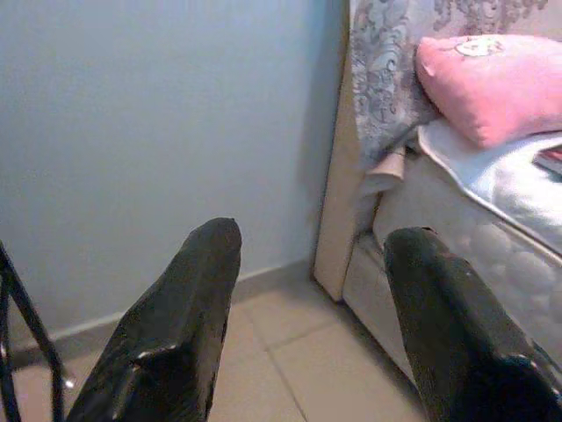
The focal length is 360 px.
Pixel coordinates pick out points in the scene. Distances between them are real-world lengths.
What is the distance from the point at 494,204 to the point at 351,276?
45.3 cm

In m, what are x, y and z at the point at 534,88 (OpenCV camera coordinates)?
(0.465, -0.235, 0.640)

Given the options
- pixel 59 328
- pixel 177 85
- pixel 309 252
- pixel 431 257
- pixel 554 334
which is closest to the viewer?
pixel 431 257

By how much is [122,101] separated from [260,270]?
0.566 m

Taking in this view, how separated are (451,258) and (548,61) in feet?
2.530

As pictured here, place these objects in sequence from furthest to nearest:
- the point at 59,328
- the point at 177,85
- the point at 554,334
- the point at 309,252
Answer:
the point at 309,252
the point at 59,328
the point at 177,85
the point at 554,334

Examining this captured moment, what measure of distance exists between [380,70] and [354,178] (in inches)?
9.77

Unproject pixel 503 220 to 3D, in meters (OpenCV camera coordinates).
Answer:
(0.365, 0.008, 0.577)

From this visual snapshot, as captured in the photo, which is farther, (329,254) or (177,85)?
(329,254)

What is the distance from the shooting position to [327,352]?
3.034ft

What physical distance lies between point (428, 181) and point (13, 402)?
2.444ft

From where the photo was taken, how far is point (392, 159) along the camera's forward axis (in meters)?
0.716

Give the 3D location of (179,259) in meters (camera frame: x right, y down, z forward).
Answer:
(-0.022, 0.010, 0.077)

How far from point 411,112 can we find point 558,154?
0.261 m

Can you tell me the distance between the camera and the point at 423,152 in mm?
703

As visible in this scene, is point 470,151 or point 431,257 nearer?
point 431,257

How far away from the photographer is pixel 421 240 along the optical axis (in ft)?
0.282

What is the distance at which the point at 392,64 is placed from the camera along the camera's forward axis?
0.685 meters

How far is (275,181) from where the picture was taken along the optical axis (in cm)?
86.2

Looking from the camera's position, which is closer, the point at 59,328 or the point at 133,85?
the point at 133,85

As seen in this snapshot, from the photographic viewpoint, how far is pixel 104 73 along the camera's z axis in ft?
1.959

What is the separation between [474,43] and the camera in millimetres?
681

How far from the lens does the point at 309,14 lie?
0.671 meters
